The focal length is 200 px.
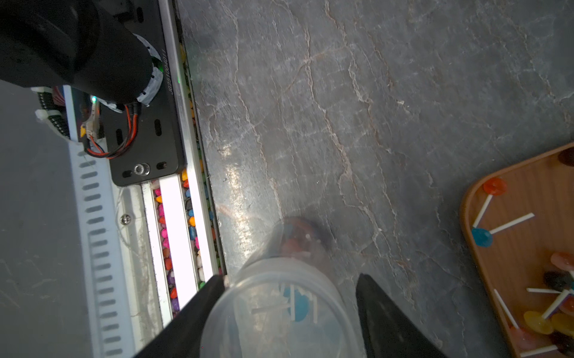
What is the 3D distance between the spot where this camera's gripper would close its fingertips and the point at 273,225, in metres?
0.096

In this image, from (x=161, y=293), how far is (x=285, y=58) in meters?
0.245

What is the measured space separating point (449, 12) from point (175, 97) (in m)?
0.276

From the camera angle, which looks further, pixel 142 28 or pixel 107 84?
pixel 142 28

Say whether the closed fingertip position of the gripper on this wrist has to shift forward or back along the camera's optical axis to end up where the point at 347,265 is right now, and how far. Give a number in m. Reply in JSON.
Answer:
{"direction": "forward", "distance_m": 0.089}

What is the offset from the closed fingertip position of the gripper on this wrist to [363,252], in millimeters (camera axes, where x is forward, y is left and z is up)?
(88, -68, -16)

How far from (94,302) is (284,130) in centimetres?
24.3

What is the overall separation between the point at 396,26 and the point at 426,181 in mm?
141

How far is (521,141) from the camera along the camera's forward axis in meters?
0.180

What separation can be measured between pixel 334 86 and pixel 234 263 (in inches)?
7.27

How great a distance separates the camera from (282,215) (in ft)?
0.624

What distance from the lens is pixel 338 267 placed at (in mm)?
184

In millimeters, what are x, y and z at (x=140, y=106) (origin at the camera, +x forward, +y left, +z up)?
(194, 143, 62)

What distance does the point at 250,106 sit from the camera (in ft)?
0.652

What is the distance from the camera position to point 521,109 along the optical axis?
0.182 metres

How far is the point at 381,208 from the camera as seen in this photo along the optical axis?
0.606 ft

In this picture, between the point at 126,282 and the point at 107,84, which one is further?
the point at 126,282

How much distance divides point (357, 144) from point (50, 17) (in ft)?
0.702

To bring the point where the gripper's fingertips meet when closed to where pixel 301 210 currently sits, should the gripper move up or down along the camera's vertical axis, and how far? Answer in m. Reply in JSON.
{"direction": "up", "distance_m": 0.019}

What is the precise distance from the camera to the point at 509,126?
0.181 meters

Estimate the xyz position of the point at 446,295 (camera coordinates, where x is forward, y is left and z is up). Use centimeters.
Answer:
(17.7, -13.9, -10.0)

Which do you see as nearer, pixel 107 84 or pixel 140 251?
pixel 107 84

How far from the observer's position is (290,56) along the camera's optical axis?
19.9 centimetres

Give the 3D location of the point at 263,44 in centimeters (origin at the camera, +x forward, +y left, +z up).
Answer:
(20.2, 2.5, 12.1)

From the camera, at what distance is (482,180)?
166 mm
